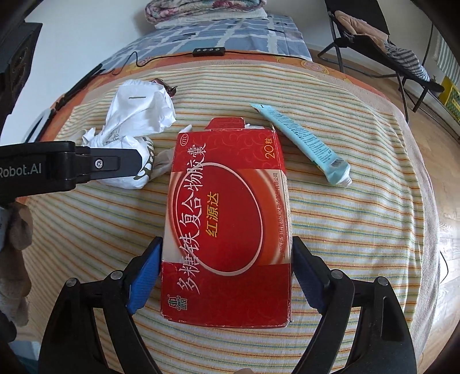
the red box at (226, 265)_width: 2.9 in
the red box at (226, 265) depth: 3.5 in
